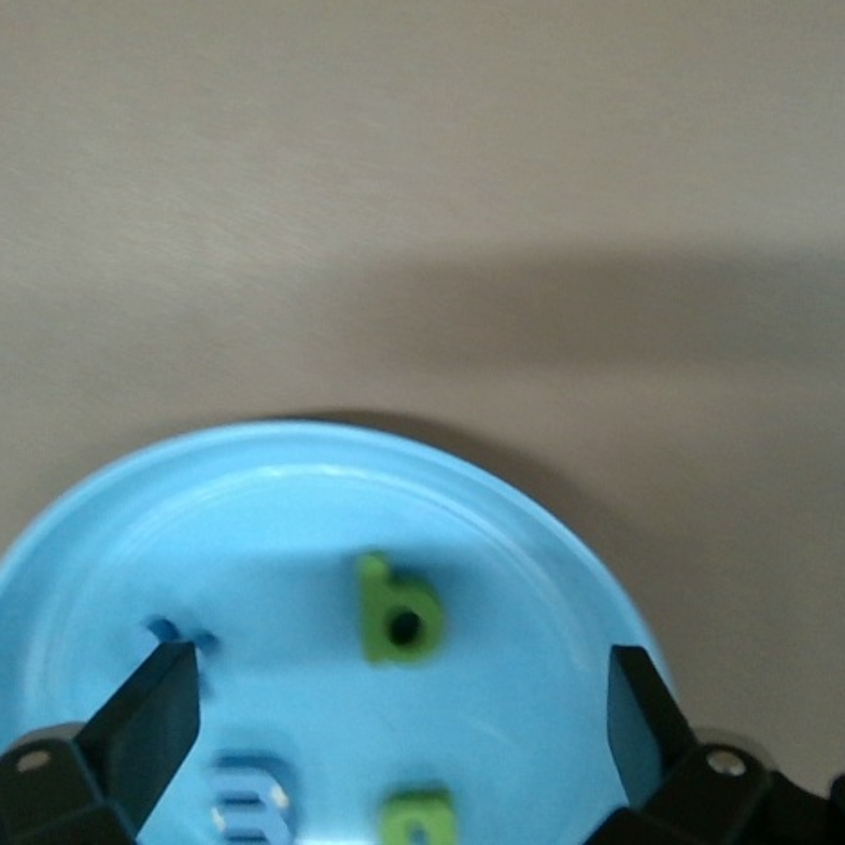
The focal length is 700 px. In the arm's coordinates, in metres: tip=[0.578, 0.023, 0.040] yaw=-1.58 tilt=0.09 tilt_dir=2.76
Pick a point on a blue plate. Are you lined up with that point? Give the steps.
Blue plate: at (62, 576)
Where the gripper would land: (413, 619)
Gap right in the image ≈ -0.100 m
Gap up in the image ≈ 0.014 m
Image right, in the arm's axes = (cos(yaw), sin(yaw)) = (cos(-1.58), sin(-1.58)) = (-0.009, -1.000)
Image up, in the arm's axes = (-sin(yaw), cos(yaw)) = (1.000, -0.009)
Move = gap right × image right + gap up × image up = -0.100 × (-0.009, -1.000) + 0.014 × (1.000, -0.009) = (0.015, 0.100) m
New position = tip + move = (0.578, 0.023) + (0.015, 0.100) = (0.593, 0.123) m
Length of the move = √(0.015² + 0.100²) = 0.101 m
Lined up (within 0.02 m)? 0.101 ≥ 0.02, so no
